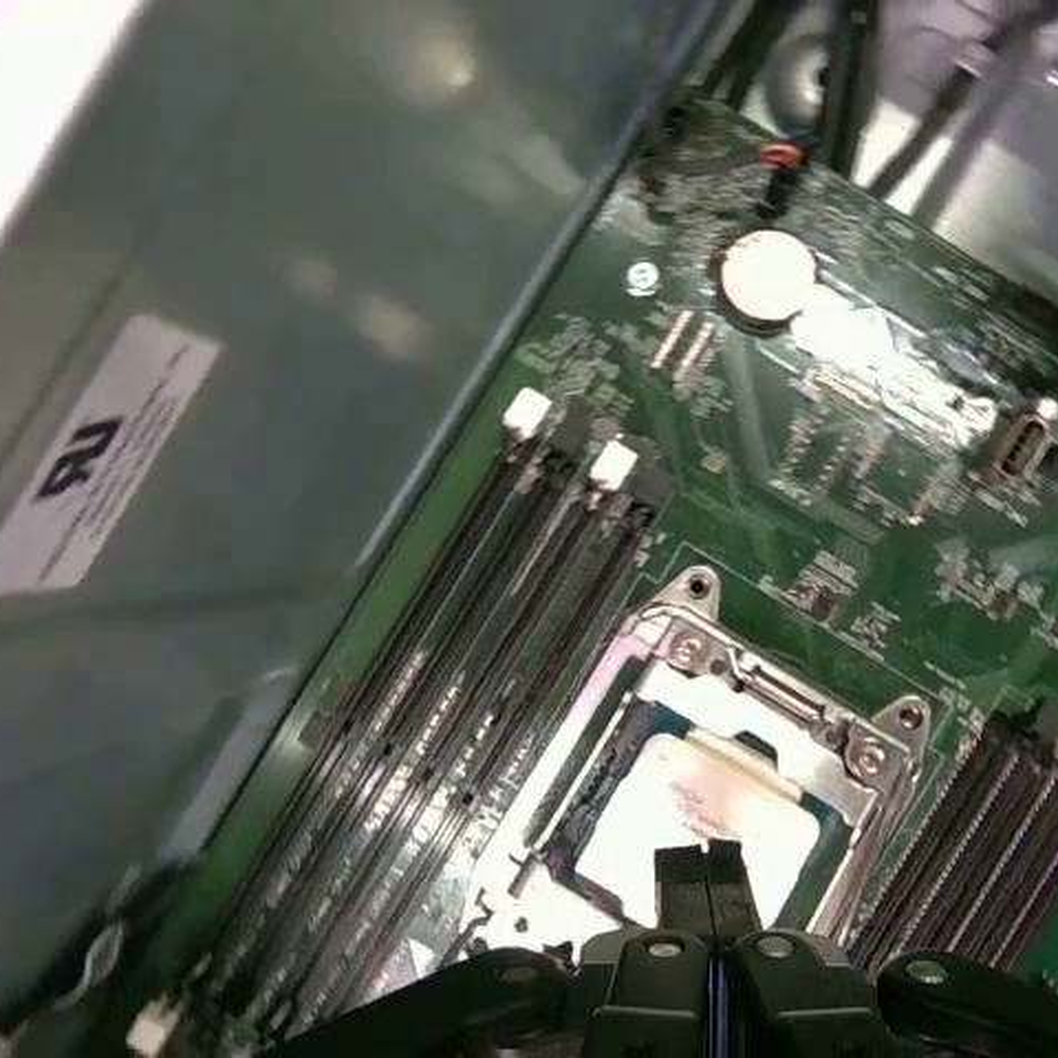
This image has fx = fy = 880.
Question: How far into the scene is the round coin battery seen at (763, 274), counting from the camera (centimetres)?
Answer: roughly 19.0cm

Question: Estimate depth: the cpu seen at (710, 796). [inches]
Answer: roughly 7.4in

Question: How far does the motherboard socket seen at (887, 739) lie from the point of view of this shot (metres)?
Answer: roughly 0.191m

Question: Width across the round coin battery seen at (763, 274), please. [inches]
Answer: roughly 0.9in

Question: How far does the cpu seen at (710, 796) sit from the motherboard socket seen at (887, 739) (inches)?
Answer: roughly 1.6in

